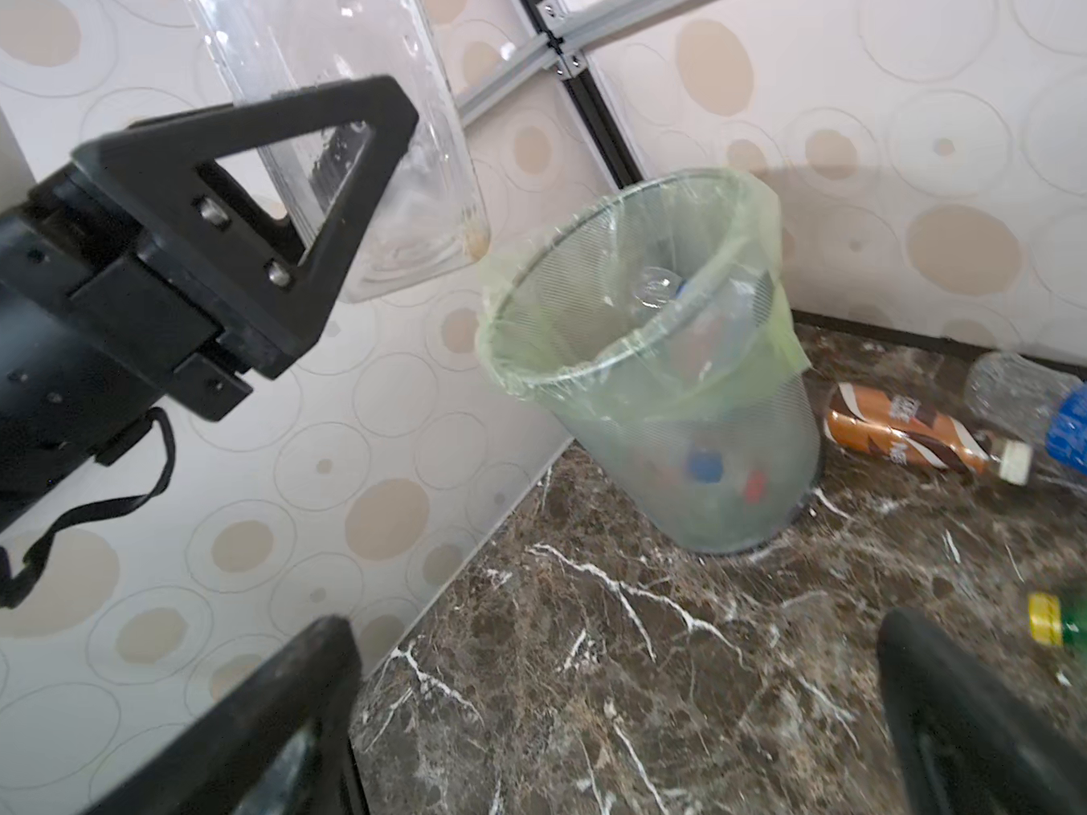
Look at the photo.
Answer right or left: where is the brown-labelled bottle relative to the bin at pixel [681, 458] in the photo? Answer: Right.
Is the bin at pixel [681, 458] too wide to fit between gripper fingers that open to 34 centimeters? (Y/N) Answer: N.
